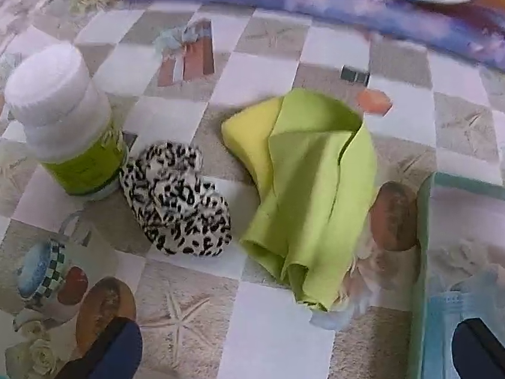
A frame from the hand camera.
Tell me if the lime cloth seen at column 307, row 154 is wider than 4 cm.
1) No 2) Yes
2
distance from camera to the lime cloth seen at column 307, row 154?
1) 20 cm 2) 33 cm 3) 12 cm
1
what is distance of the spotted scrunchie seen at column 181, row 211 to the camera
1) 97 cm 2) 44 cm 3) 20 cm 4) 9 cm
3
